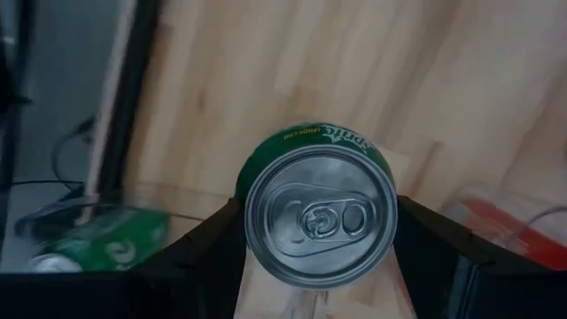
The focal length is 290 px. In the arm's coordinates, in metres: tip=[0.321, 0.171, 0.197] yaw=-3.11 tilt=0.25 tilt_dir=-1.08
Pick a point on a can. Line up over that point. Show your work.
Can: at (315, 181)
Where the gripper would land: (312, 212)
Gap right in the picture ≈ 0.001 m
Gap up in the picture ≈ 0.014 m
Picture right, in the arm's axes = (cos(yaw), sin(yaw)) = (cos(-3.11), sin(-3.11)) = (-1.000, -0.032)
Picture up, in the arm's axes = (-sin(yaw), cos(yaw)) = (0.032, -1.000)
Move = gap right * picture right + gap up * picture up = 0.001 * (-1.000, -0.032) + 0.014 * (0.032, -1.000) = (-0.001, -0.014) m
New position = tip + move = (0.321, 0.171) + (-0.001, -0.014) = (0.320, 0.157) m
Distance to move = sqrt((-0.001)^2 + (-0.014)^2) = 0.014 m
Lined up already (within 0.02 m)? 0.014 < 0.02, so yes
